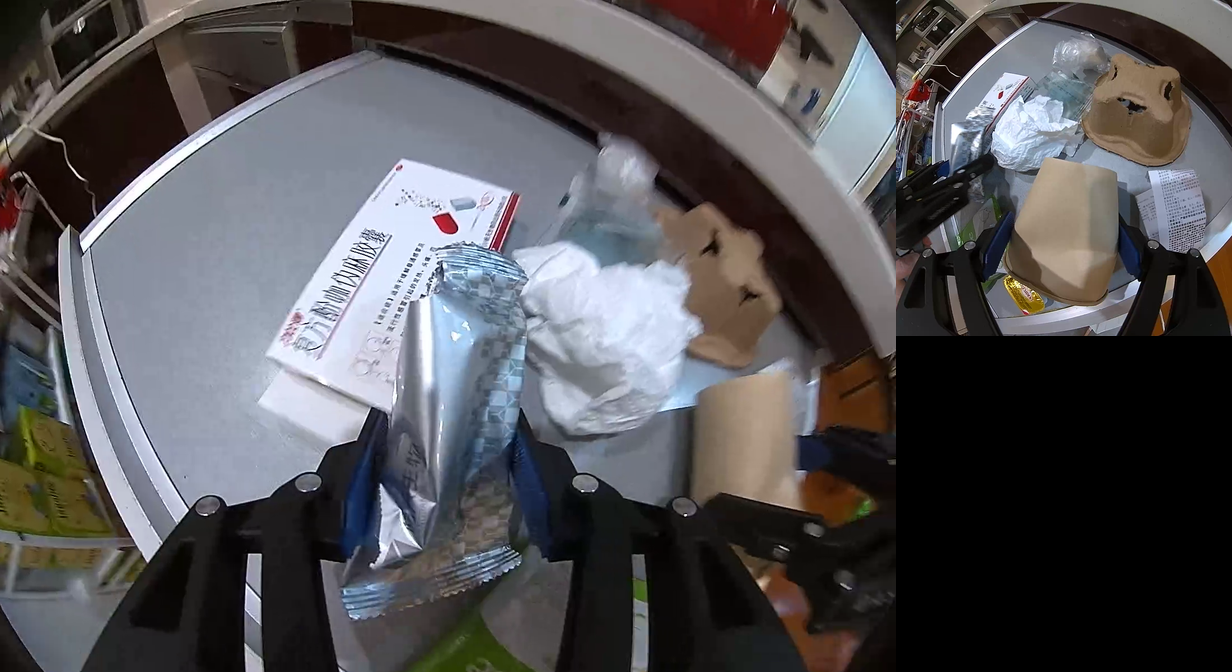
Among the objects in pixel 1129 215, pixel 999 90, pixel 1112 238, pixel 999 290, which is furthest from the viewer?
pixel 999 90

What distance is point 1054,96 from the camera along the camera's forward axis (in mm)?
140

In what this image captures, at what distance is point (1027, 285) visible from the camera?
0.264 feet

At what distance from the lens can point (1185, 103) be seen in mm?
114

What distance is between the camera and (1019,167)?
0.14m

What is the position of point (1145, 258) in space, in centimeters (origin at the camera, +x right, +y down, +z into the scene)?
(4.2, 4.6, 6.5)

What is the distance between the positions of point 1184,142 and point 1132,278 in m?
0.12

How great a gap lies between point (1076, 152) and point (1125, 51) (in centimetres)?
15.6

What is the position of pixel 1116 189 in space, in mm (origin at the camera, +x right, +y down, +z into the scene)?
(37, 15, 107)

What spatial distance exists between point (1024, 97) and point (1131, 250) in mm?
202

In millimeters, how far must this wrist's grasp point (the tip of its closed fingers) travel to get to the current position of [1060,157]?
57

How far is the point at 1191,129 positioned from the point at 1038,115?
0.452 feet

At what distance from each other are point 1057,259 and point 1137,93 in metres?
0.12

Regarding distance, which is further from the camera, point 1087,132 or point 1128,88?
point 1087,132

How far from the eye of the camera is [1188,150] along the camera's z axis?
0.353 feet

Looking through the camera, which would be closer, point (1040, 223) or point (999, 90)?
point (1040, 223)

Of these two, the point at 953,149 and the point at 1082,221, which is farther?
the point at 953,149

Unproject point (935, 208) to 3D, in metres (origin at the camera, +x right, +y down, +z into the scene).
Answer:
(-0.093, 0.028, 0.084)

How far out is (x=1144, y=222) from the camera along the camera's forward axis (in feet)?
0.36

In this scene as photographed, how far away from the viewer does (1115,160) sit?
0.13 metres

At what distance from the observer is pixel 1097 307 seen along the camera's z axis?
9.9 centimetres

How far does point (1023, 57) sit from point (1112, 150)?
243mm

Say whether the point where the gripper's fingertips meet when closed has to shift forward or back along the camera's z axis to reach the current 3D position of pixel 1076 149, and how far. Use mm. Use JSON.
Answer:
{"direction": "forward", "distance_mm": 21}

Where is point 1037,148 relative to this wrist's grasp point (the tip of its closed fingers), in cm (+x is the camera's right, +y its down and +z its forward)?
(-2.1, -5.8, 0.1)

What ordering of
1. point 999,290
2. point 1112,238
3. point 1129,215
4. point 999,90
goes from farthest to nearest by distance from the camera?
point 999,90, point 999,290, point 1129,215, point 1112,238

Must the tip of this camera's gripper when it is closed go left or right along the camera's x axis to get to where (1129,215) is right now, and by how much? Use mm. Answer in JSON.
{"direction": "right", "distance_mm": 53}

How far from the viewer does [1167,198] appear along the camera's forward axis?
0.09 m
